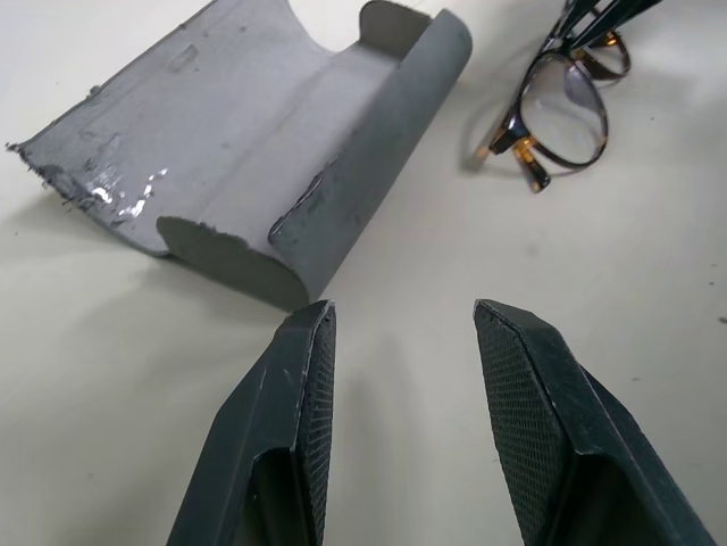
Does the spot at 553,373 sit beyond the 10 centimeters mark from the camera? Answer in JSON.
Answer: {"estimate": false}
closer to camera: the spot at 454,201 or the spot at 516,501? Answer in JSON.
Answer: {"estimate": "spot at 516,501"}
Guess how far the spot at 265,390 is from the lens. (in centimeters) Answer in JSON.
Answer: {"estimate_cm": 6.9}
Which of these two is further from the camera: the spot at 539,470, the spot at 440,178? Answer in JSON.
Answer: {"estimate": "spot at 440,178"}
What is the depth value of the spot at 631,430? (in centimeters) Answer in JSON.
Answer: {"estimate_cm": 6.2}
